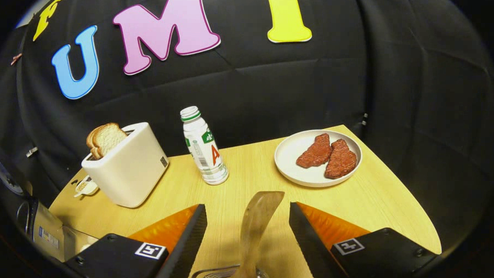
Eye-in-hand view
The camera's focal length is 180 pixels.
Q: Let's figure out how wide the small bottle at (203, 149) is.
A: 57 mm.
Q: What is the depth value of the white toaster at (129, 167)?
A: 337 mm.
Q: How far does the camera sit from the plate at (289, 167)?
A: 375 mm.
